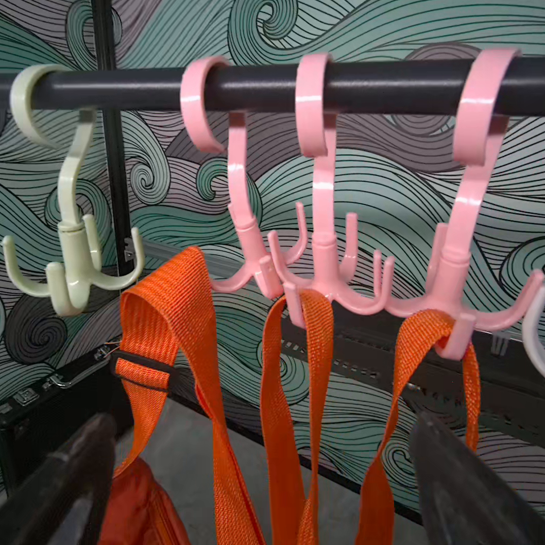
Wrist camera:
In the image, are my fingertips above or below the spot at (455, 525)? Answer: In the image, the fingertips are above the spot at (455, 525).
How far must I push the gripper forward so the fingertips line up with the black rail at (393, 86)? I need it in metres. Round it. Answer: 0.08m in the pointing direction.
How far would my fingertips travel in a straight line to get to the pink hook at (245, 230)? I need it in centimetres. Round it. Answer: About 10cm.
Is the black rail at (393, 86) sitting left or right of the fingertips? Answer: From what I can see, right.
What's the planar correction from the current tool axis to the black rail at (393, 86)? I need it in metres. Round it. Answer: It's 0.05m to the right and 0.08m up.
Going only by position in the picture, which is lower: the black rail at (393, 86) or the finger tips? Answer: In the picture, the finger tips appear lower than the black rail at (393, 86).
